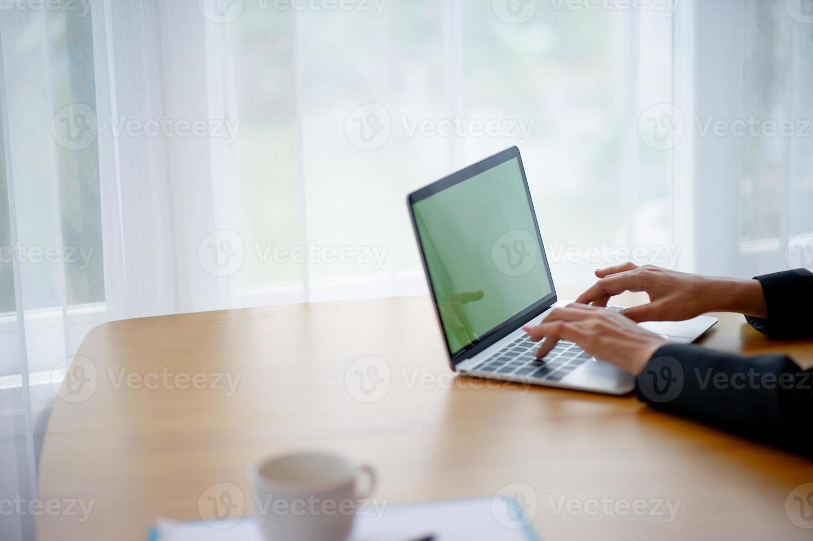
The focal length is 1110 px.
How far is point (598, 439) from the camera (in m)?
1.107
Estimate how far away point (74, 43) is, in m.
2.011
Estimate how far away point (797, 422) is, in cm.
107.4
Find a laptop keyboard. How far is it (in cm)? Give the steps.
Position in the image: (533, 365)
Opposite edges: (472, 369), (592, 355)
Span in the image = √((592 − 472)² + (369 − 355)²) = 121 px
Real span ≈ 14.1 cm
Distance = focal length × real span ÷ span in the image = 1110 × 14.1 ÷ 121 = 129.3 cm
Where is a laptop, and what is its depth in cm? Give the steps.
Position in the image: (503, 281)
Opposite edges: (430, 185), (608, 393)
Span in the image = √((608 − 430)² + (393 − 185)²) = 274 px
Real span ≈ 33.0 cm
Distance = focal length × real span ÷ span in the image = 1110 × 33.0 ÷ 274 = 133.7 cm
